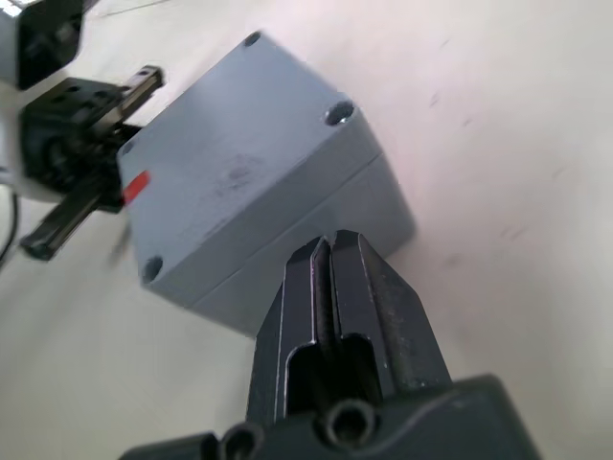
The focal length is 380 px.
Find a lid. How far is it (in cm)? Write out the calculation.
Position in the image: (231, 143)
Edges: (136, 245), (326, 84)
Apparent span = √((326 - 136)² + (245 - 84)²) = 249 px
Actual span ≈ 6.6 cm
Depth = focal length · actual span / apparent span = 380 · 6.6 / 249 = 10.1 cm
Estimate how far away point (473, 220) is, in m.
0.123
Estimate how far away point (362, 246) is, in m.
0.090
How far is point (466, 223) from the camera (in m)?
0.123
